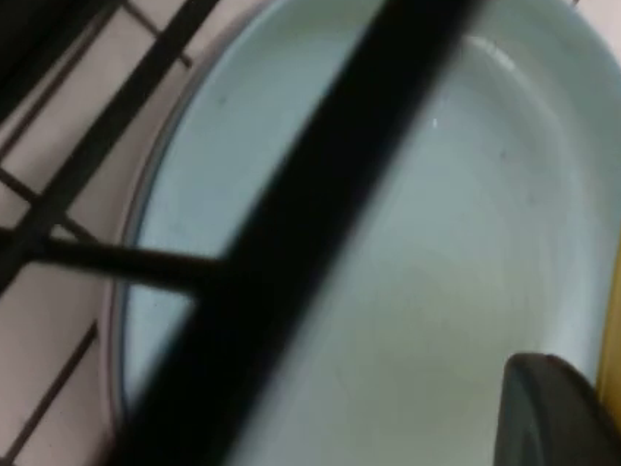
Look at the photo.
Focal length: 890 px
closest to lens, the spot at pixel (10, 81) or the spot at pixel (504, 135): The spot at pixel (10, 81).
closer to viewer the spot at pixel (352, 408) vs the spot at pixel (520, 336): The spot at pixel (352, 408).
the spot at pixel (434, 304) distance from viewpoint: 255 millimeters.
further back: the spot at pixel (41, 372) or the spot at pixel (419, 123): The spot at pixel (419, 123).
